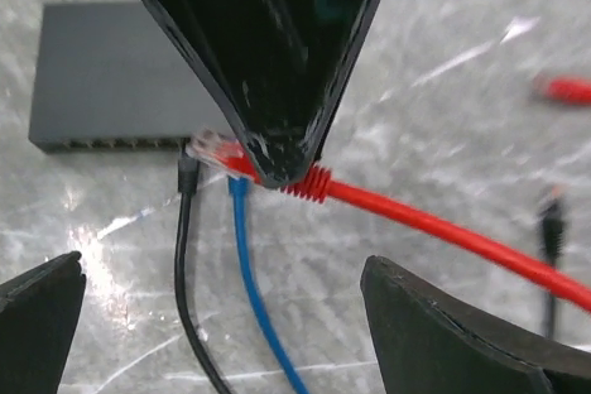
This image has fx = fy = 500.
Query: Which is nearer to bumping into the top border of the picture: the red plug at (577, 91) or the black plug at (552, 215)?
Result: the red plug
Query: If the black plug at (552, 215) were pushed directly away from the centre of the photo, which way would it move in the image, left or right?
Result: right
